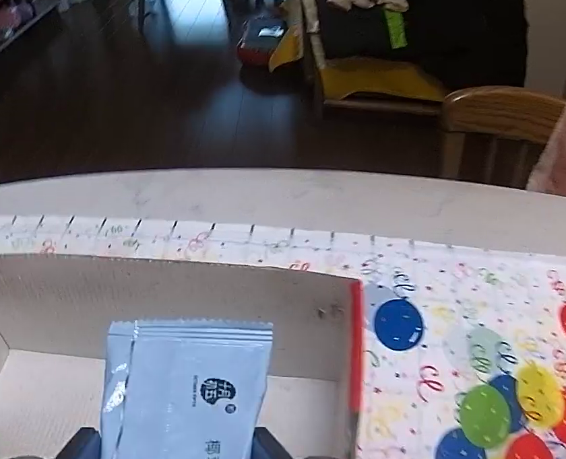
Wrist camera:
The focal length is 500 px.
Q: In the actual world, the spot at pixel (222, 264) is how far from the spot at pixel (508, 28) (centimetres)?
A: 179.8 centimetres
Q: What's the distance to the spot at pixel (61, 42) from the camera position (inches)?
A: 127.2 inches
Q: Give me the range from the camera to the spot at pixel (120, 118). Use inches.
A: 88.0 inches
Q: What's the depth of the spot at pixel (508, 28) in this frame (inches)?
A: 64.5 inches
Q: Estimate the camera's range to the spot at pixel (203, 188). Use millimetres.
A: 538 millimetres
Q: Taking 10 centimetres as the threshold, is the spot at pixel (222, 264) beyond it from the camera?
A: yes
